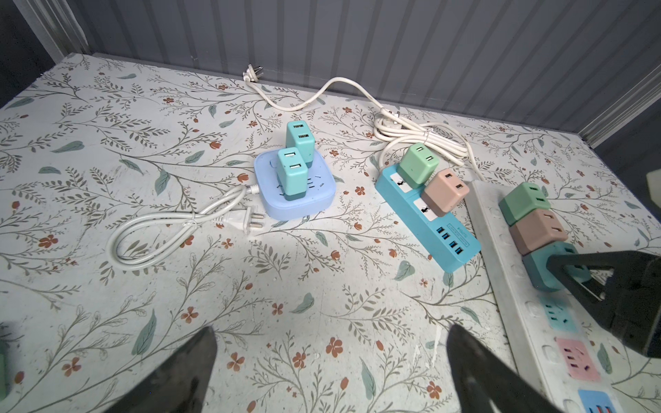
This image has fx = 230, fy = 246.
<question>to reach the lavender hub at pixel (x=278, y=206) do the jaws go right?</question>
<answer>No.</answer>
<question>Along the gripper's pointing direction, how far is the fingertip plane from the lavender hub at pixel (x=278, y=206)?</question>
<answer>About 7.4 inches.</answer>
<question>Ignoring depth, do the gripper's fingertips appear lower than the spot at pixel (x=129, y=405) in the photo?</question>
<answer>No.</answer>
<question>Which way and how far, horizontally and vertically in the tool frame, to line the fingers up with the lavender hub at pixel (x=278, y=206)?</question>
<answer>Left 2.3 inches, down 1.5 inches.</answer>
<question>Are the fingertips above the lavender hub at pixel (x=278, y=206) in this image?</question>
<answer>No.</answer>
